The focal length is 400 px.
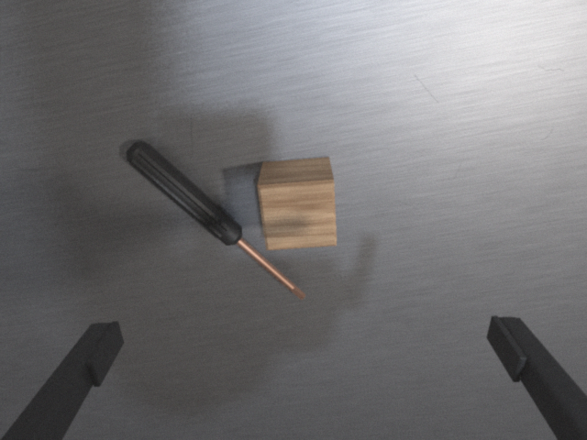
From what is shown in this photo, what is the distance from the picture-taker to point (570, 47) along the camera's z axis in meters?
0.19

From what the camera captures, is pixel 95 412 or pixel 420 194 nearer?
pixel 420 194

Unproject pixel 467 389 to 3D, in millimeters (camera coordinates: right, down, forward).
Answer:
(129, 126, 297)

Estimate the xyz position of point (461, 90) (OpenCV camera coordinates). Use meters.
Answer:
(0.084, -0.065, 0.199)

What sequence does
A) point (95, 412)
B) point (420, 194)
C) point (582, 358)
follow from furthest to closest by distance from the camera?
1. point (95, 412)
2. point (582, 358)
3. point (420, 194)

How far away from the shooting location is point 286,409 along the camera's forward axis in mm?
309

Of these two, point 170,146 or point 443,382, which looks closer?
point 170,146

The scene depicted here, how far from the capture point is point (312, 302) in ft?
0.86

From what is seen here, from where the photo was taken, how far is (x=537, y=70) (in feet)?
0.64

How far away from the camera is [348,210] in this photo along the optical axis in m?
0.23

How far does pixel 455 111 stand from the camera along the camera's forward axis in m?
0.20

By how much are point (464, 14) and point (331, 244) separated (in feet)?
0.40

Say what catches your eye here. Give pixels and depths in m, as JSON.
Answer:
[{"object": "screwdriver", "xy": [197, 204], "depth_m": 0.214}, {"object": "cube", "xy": [297, 203], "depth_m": 0.189}]

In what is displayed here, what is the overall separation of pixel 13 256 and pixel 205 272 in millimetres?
119

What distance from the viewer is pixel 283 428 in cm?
32.0

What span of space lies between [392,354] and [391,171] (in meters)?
0.14

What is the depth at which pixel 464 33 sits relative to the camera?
0.614ft

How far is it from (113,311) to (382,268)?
179mm
